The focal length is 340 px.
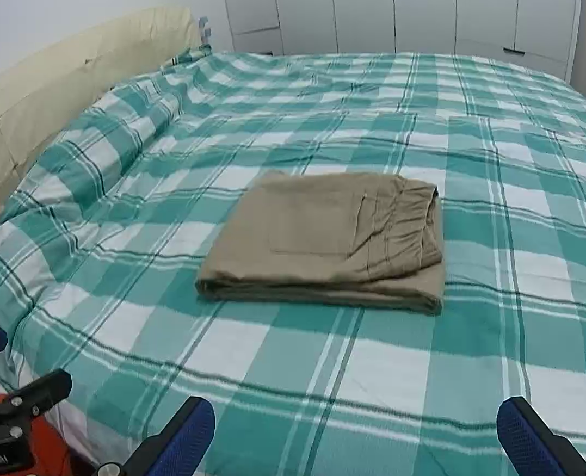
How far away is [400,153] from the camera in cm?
57.9

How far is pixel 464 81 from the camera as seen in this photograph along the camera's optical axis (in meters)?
0.939

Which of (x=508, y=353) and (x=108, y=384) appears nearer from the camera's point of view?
(x=508, y=353)

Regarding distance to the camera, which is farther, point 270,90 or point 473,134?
point 270,90

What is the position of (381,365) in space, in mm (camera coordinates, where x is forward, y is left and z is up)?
(281, -79, -115)

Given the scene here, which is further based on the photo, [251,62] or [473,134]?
[251,62]

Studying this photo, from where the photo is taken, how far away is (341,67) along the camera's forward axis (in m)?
1.238

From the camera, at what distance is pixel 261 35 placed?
6.876ft

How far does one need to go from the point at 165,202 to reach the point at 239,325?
0.376 m

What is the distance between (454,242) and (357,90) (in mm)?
727

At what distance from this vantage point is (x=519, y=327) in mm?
277

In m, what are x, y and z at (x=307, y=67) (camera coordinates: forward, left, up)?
(1.289, -0.031, 0.729)

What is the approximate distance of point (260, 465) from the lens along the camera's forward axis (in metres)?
0.217

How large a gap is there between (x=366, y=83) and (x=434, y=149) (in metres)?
0.544

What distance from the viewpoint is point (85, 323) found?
1.337 feet

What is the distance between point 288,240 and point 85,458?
0.393 meters

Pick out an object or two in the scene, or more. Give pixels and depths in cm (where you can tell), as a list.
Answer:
- cream headboard [39,109]
- bed [538,353]: 24.7 cm

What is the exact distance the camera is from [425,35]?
1.750 m
